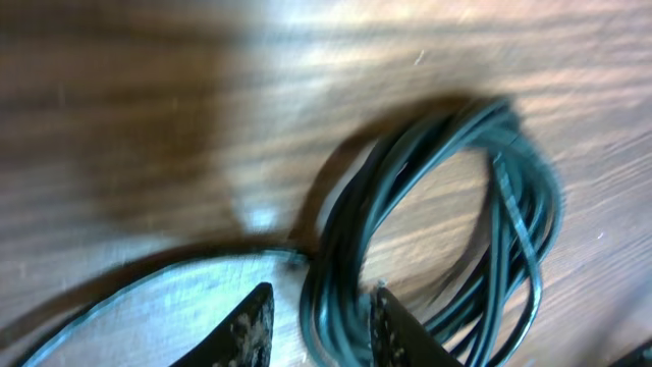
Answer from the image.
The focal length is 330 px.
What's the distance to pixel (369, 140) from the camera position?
104 millimeters.
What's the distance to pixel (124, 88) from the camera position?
73 millimeters.
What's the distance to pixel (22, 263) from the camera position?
80 millimeters.
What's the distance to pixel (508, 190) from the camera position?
138 millimeters.
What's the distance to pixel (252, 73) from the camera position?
82 millimeters.
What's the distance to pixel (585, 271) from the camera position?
219 millimeters.
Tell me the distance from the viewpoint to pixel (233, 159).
I'd say 90 millimeters.
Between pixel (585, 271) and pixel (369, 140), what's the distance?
roughly 209 millimeters
